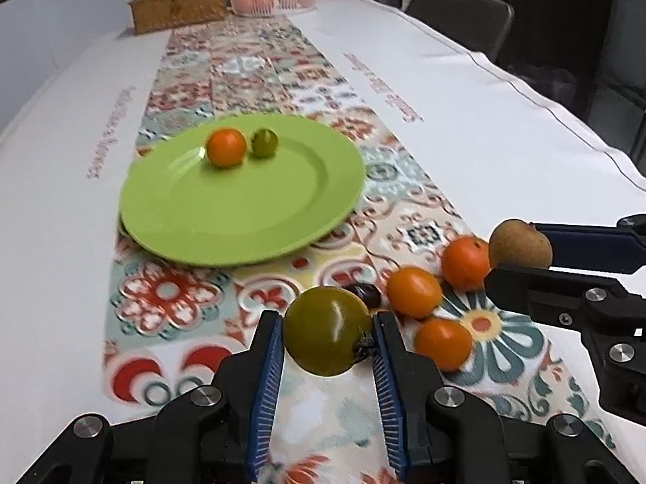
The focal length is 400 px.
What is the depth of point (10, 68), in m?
1.16
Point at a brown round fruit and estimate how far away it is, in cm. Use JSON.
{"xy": [516, 241], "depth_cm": 14.1}
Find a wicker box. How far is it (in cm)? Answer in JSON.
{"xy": [193, 5], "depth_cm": 87.9}
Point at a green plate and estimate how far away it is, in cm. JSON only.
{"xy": [193, 212], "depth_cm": 32.6}
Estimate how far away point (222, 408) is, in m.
0.07
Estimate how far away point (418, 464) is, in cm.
6.3
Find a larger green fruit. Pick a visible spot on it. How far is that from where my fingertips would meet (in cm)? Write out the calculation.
Where the fingertips would meet: at (326, 324), depth: about 13.1 cm
Larger green fruit: at (325, 329), depth: about 11.0 cm
Ahead = object depth - fingertip depth = 11.0 - 13.1 = -2.1 cm
Right of the fingertips: about 0.0 cm
Down from the fingertips: about -0.4 cm
Distance = sqrt(ahead^2 + right^2 + down^2) = sqrt((-2.1)^2 + 0.0^2 + (-0.4)^2) = 2.1 cm
